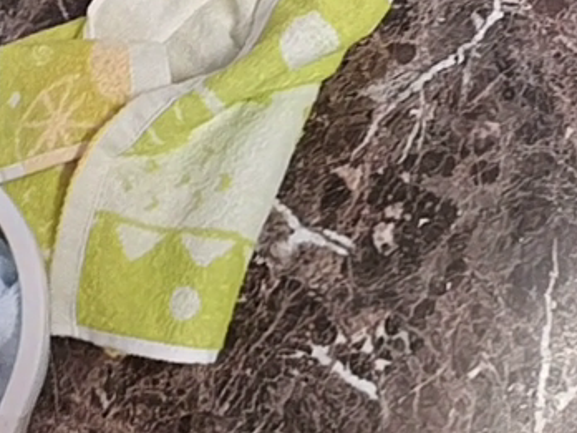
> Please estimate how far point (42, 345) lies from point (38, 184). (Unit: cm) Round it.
10 cm.
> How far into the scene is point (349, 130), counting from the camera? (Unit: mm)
298 mm.
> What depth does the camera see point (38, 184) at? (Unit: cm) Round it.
25 cm.
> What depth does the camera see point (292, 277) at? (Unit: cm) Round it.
27 cm.
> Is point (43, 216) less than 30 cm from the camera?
Yes.
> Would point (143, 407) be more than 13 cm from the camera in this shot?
Yes.
